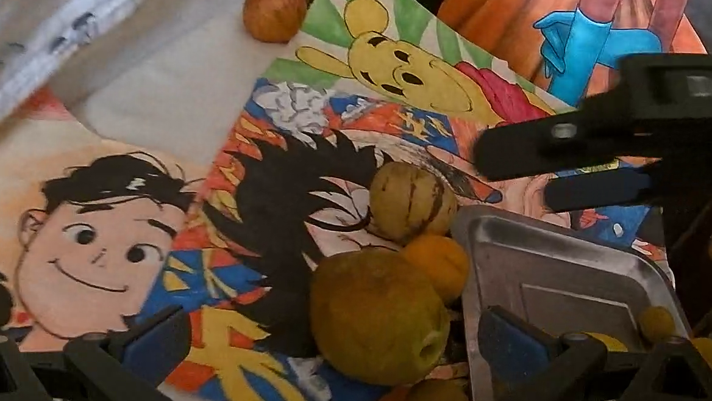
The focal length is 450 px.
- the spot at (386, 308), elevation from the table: 46 mm.
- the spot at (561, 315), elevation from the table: 0 mm.
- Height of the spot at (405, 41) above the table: 17 mm.
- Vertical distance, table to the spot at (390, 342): 40 mm.
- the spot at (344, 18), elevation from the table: 25 mm.
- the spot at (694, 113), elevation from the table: 155 mm.
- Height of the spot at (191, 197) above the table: 0 mm.
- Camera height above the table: 167 mm.
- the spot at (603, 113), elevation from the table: 138 mm.
